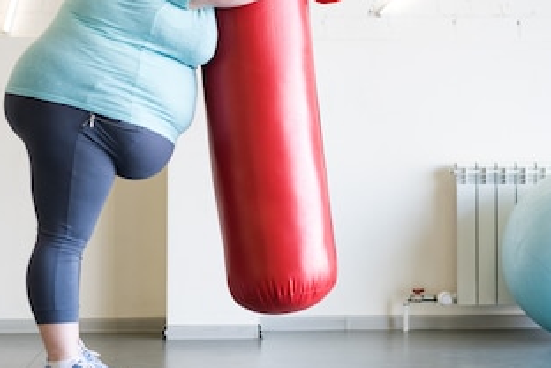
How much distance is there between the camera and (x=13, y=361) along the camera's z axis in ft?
15.0

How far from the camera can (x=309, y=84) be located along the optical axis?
10.6 ft

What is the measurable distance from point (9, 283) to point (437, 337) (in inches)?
69.9

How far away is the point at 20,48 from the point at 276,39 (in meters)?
2.48

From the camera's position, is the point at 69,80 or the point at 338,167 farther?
the point at 338,167

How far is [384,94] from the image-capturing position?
5.44 m

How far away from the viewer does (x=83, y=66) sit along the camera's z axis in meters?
3.29

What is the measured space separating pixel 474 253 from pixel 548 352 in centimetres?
77

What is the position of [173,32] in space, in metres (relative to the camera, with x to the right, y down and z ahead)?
(-0.25, -0.38, 3.20)

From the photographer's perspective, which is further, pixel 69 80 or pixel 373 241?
pixel 373 241

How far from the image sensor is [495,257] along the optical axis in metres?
5.35

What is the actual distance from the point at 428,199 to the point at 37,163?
242cm

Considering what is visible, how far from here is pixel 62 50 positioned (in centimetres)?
331

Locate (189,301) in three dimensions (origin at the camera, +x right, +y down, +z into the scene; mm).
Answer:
(-342, 469, 5207)

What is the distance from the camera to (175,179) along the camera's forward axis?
5202 mm

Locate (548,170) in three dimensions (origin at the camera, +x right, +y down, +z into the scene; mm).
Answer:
(1151, -55, 5386)

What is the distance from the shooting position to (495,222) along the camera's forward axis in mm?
5361

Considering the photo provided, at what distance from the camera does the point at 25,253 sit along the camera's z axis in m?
5.40

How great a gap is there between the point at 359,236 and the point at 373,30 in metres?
0.87

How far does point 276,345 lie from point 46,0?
1.77 metres

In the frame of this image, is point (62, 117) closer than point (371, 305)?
Yes
